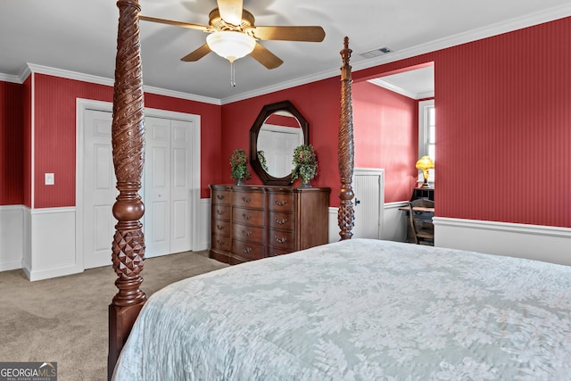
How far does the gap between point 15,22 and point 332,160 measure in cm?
326

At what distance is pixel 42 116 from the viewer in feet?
13.3

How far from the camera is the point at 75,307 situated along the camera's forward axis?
317 cm

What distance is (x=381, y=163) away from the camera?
4609 millimetres

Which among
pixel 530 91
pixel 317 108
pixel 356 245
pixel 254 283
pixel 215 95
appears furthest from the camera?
pixel 215 95

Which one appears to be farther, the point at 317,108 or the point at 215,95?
the point at 215,95

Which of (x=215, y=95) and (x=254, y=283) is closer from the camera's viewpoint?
(x=254, y=283)

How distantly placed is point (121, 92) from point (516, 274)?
1.94 metres

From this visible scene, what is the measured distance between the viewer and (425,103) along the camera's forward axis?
526 cm

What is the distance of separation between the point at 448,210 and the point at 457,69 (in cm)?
129

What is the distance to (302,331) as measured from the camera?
3.30ft

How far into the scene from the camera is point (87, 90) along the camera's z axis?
4406 mm

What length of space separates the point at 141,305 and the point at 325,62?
3173 mm

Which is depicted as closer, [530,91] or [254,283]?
[254,283]

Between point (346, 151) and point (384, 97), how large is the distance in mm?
2354

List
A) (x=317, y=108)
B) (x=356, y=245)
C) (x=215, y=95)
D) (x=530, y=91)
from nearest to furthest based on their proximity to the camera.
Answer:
(x=356, y=245) → (x=530, y=91) → (x=317, y=108) → (x=215, y=95)

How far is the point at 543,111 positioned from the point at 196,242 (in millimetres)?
4736

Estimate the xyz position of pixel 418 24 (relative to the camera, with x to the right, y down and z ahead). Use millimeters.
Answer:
(1109, -1379, 2863)

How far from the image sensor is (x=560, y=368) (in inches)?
30.9

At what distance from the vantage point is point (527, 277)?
1530 mm

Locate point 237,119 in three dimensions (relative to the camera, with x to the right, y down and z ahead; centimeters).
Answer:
(-76, -114, 549)

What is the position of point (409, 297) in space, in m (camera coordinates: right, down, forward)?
(0.46, 0.39, 1.27)

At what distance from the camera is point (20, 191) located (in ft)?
14.6
